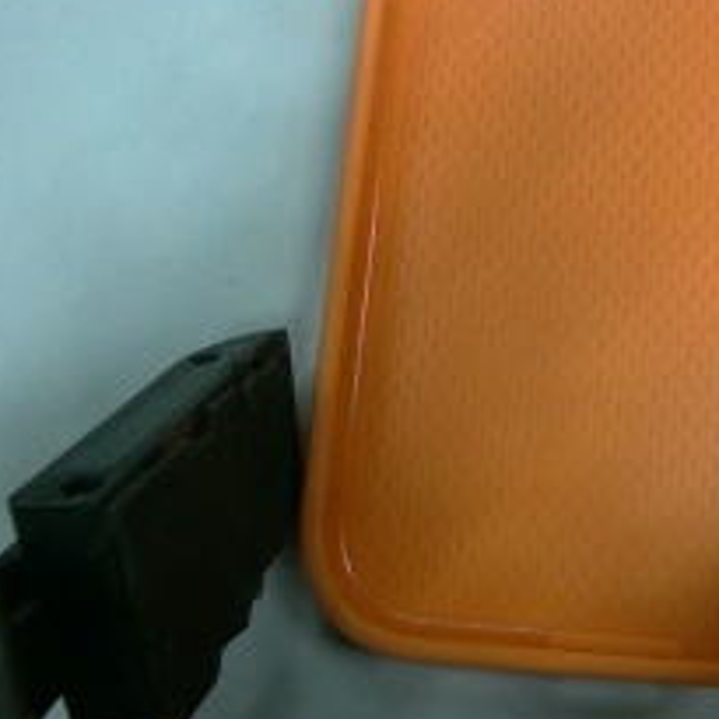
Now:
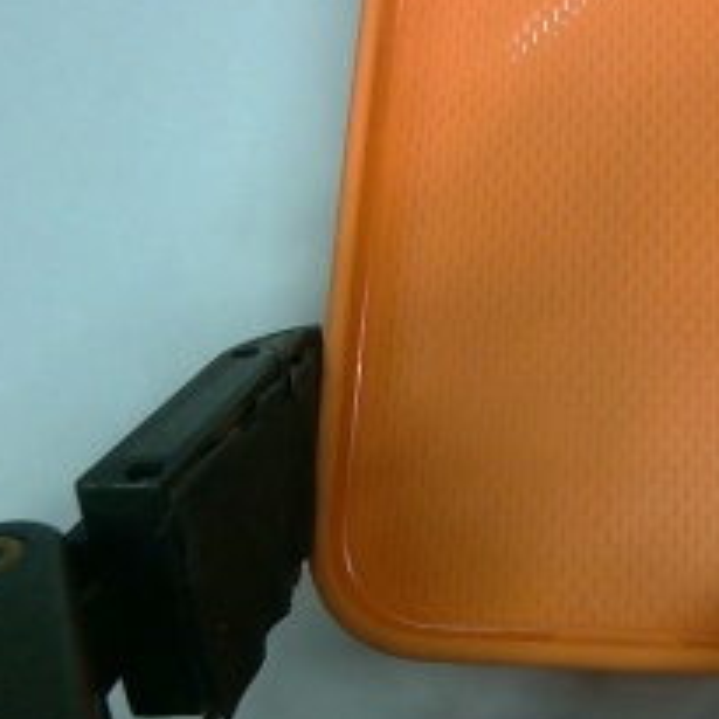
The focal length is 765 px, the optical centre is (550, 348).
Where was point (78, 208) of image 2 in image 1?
out of view
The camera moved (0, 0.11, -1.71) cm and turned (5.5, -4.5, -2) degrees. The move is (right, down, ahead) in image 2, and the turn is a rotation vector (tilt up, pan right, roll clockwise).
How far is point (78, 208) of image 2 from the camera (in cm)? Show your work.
In image 1: out of view, so can't triangulate
Depth by eye ≈ 13.0 cm
